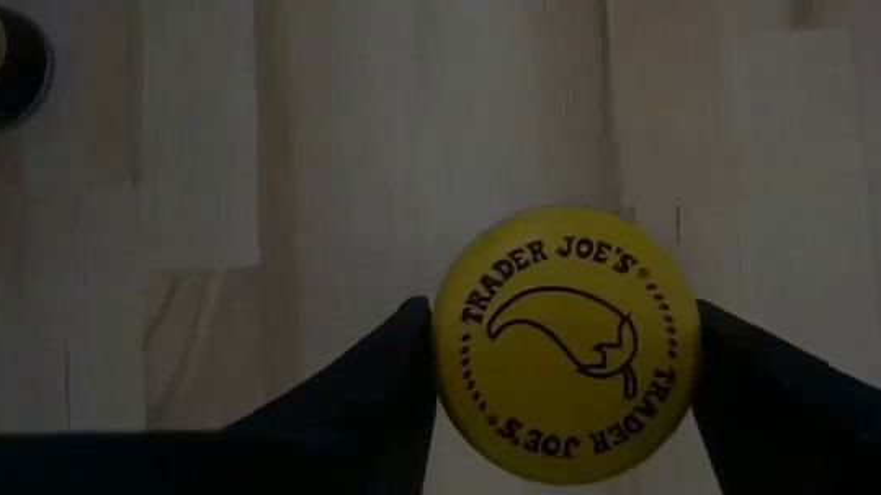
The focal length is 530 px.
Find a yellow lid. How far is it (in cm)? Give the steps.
Location: (567, 324)
Edges: (566, 208), (566, 482)
Span in the image = 482 − 208 = 274 px
Actual span ≈ 4.7 cm
Distance = focal length × actual span ÷ span in the image = 530 × 4.7 ÷ 274 = 9.1 cm
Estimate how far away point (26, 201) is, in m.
0.206
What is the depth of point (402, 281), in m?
0.202
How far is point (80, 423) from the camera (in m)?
0.199
